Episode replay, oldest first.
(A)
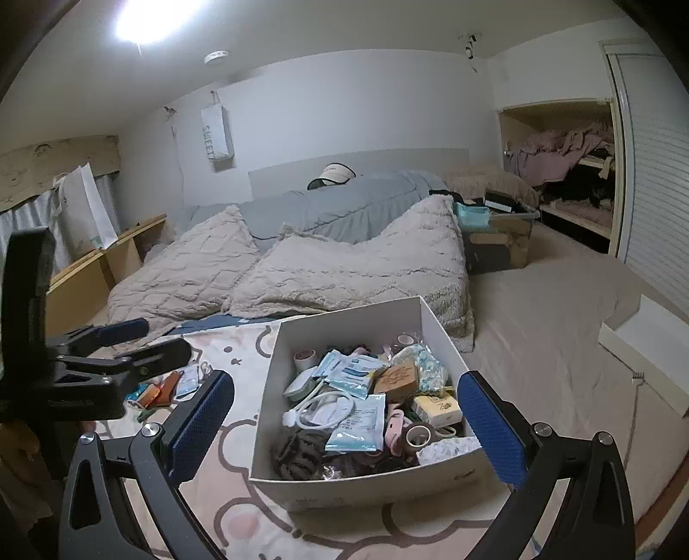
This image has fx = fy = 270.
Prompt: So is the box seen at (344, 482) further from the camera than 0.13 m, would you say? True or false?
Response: True.

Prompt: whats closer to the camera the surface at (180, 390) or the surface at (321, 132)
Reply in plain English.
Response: The surface at (180, 390) is closest.

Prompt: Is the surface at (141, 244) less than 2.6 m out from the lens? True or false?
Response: True.

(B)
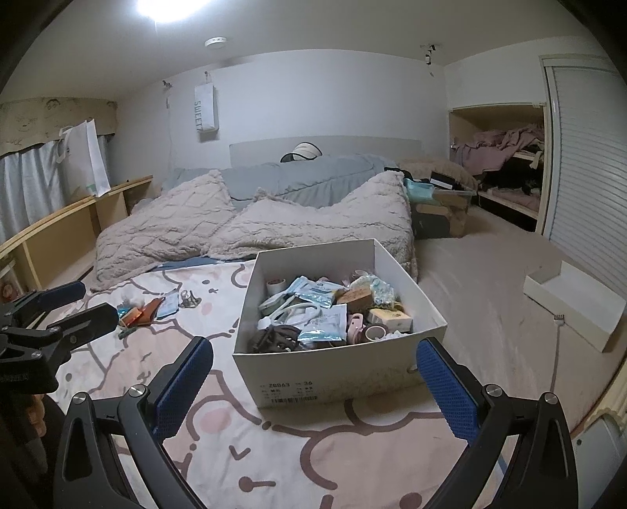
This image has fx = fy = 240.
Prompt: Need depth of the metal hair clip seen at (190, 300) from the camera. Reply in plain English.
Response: The camera is 0.540 m from the metal hair clip seen at (190, 300).

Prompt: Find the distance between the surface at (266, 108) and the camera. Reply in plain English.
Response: About 1.141 m.

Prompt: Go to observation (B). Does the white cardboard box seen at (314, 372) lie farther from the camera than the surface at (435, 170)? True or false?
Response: False.

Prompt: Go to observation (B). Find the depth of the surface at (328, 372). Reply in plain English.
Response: I'd say 0.270 m.

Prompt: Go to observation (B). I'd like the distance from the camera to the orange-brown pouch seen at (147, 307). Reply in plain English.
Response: It's about 0.504 m away.

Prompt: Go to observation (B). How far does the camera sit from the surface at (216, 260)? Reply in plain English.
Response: About 0.729 m from the camera.

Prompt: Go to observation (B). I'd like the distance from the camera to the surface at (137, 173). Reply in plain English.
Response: Somewhere near 1.192 m.

